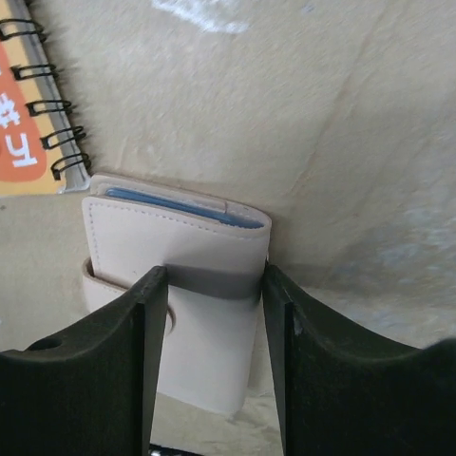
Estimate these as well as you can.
Is the card holder located at (183, 249) on the left or right of the gripper as seen in the photo? Tell me briefly.
My answer: left.
